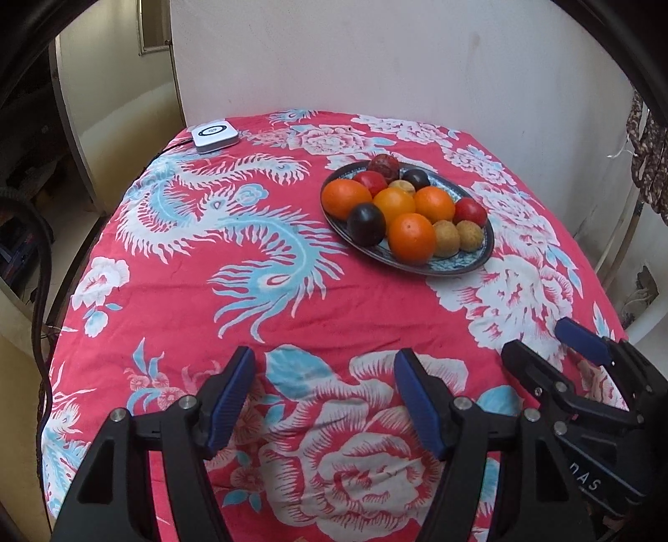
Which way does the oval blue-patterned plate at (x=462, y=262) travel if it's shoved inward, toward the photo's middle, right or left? left
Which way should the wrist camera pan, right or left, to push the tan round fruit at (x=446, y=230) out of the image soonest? left
